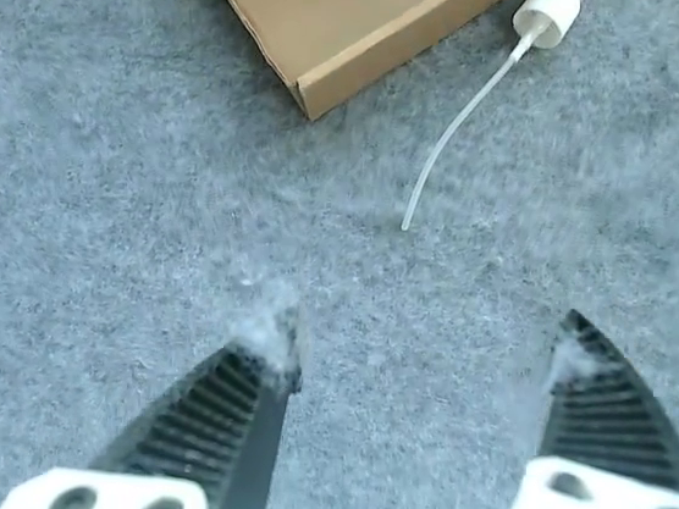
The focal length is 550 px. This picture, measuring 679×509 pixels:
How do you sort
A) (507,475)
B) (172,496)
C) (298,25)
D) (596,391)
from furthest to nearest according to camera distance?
1. (298,25)
2. (507,475)
3. (596,391)
4. (172,496)

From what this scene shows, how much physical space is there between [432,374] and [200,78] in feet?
0.581

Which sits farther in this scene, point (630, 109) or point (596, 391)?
point (630, 109)

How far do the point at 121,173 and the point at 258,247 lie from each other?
78mm

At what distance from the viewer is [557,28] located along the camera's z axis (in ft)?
0.771

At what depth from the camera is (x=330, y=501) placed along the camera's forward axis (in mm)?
237

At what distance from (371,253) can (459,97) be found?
0.271 ft

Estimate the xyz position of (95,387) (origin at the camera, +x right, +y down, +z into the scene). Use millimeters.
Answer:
(-112, 61, 252)

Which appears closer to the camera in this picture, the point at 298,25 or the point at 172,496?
the point at 172,496

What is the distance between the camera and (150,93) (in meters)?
0.269

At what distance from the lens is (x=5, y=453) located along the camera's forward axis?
0.253m

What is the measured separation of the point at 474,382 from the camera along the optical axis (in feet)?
0.779

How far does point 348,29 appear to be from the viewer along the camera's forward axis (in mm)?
262

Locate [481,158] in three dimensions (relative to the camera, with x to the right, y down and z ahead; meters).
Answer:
(0.064, -0.043, 0.249)

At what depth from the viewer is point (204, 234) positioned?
25.7 cm

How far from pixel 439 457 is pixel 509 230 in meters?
0.101

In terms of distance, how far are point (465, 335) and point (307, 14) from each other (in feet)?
0.554

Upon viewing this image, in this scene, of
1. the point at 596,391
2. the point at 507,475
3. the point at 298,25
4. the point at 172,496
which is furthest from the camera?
the point at 298,25

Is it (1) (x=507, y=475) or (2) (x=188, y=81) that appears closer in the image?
(1) (x=507, y=475)

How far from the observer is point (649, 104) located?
0.245m

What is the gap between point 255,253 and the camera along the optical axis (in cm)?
25.3

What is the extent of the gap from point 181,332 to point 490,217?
0.149 m

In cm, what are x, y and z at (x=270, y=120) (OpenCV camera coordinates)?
(-3.3, -6.4, 26.1)
